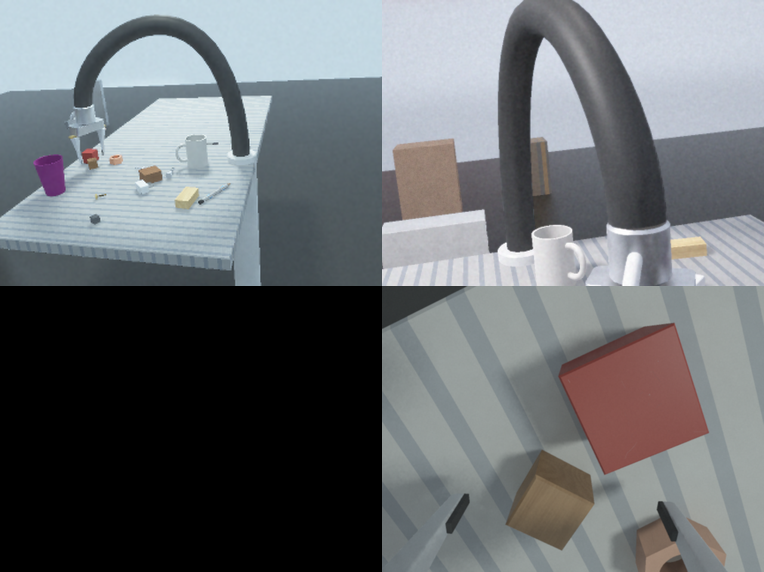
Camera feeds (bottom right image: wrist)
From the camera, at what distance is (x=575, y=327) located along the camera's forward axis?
0.120m

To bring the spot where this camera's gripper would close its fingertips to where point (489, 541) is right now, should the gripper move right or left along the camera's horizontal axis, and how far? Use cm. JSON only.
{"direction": "left", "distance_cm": 4.3}

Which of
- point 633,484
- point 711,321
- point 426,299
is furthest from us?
point 426,299

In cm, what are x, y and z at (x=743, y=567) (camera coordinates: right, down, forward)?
(9.9, 8.1, 16.2)

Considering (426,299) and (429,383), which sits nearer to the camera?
(429,383)

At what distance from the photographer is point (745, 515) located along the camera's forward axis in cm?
15.1

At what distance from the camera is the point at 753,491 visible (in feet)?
0.479

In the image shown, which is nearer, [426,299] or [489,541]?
[489,541]

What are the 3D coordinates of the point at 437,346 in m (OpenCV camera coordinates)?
(-0.059, -0.036, 0.122)

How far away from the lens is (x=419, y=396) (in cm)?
12.9

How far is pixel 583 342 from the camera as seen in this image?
0.122 meters

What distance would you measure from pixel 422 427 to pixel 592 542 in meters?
0.108

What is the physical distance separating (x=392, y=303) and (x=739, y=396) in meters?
0.846

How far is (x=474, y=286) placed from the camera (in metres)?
0.115

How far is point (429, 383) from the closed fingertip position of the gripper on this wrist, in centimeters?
8.1

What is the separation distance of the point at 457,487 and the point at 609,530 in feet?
0.276

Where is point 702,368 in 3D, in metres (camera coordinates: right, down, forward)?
(0.058, -0.027, 0.126)

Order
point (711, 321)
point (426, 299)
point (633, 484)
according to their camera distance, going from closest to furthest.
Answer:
point (711, 321) → point (633, 484) → point (426, 299)

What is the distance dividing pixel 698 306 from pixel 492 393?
9.7 cm

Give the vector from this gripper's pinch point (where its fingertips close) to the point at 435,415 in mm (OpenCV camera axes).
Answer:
(-61, -37, 13)

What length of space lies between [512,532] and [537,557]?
22 mm

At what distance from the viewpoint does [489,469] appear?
0.463ft

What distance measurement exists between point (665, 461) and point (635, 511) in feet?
0.105

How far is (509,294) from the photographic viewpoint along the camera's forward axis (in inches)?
4.55

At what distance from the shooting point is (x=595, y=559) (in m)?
0.160
